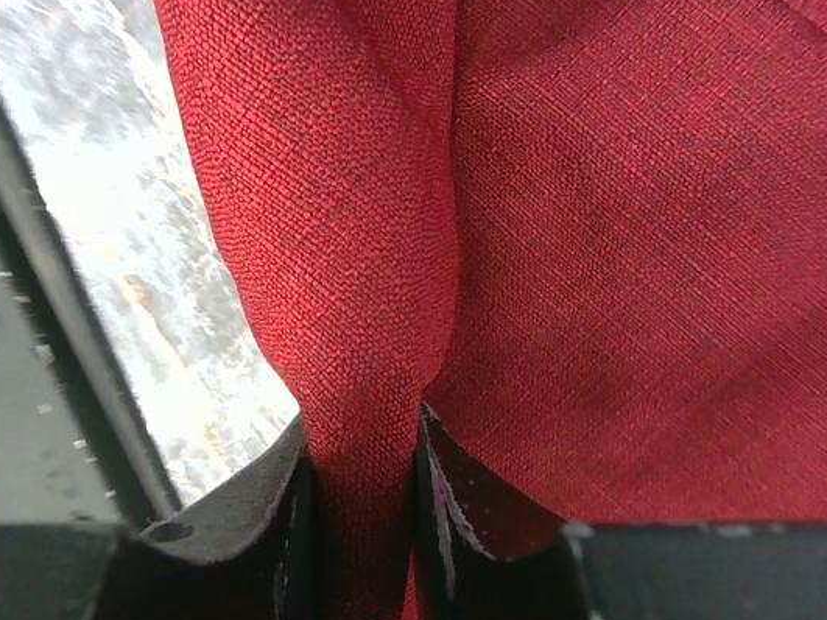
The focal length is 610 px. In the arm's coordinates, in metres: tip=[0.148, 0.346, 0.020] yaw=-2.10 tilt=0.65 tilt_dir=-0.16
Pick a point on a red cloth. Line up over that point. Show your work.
Red cloth: at (553, 198)
Spot straight below the gripper: (377, 403)
Error right in the picture ≈ 0.040 m
Error up in the picture ≈ 0.052 m
Picture right, in the arm's axes = (cos(yaw), sin(yaw)) = (cos(-2.10), sin(-2.10)) = (-0.505, -0.863)
Picture up, in the arm's axes = (-sin(yaw), cos(yaw)) = (0.863, -0.505)
Move = error right · picture right + error up · picture up = 0.040 · (-0.505, -0.863) + 0.052 · (0.863, -0.505) = (0.025, -0.061) m
New position = tip + move = (0.148, 0.346) + (0.025, -0.061) = (0.173, 0.285) m
Length of the move = √(0.025² + (-0.061)²) = 0.066 m
Lined up to begin with (within 0.02 m)? 0.066 ≥ 0.02, so no
